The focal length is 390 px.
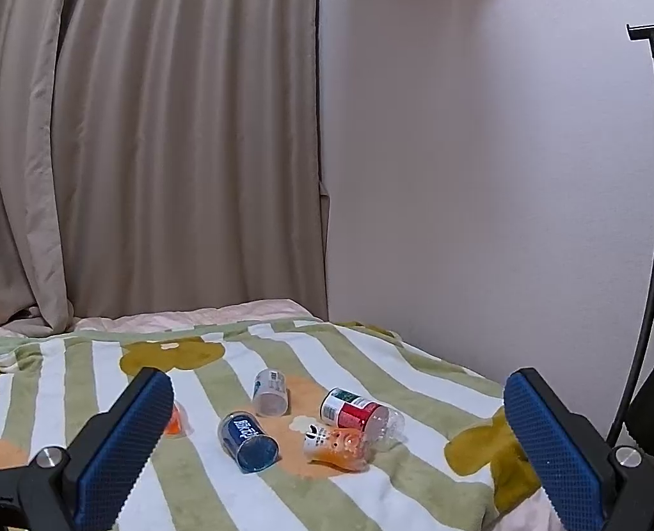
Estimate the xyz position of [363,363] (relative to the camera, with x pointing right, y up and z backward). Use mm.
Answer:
(73, -198, -781)

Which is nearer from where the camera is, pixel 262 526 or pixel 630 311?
pixel 262 526

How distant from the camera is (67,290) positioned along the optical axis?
1.062 m

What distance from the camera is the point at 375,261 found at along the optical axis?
1244 millimetres

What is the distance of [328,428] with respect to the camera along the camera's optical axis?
1.683 feet

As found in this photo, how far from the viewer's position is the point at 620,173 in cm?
53.3

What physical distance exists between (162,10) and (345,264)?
3.887 ft

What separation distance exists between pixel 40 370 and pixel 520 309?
1058mm

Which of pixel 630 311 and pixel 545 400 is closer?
pixel 545 400

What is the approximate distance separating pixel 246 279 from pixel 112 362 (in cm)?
76.3

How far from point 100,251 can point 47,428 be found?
775mm

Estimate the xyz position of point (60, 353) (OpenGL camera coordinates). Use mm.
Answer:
(-615, -205, -740)

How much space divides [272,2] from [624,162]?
1.373 meters

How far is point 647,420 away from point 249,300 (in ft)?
4.290

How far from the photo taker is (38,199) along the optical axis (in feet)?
2.866

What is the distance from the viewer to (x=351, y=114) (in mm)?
1272

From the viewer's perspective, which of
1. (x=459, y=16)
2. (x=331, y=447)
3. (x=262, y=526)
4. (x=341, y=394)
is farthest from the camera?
(x=459, y=16)

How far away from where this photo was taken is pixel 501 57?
2.354 ft

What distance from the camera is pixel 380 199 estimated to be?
3.900ft

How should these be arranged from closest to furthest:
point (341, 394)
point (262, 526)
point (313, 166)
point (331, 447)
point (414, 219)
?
point (262, 526) < point (331, 447) < point (341, 394) < point (414, 219) < point (313, 166)

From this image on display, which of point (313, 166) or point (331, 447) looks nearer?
point (331, 447)

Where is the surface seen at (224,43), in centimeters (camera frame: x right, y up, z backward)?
(-38.6, 82.1, -125.6)

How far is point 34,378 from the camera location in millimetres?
645
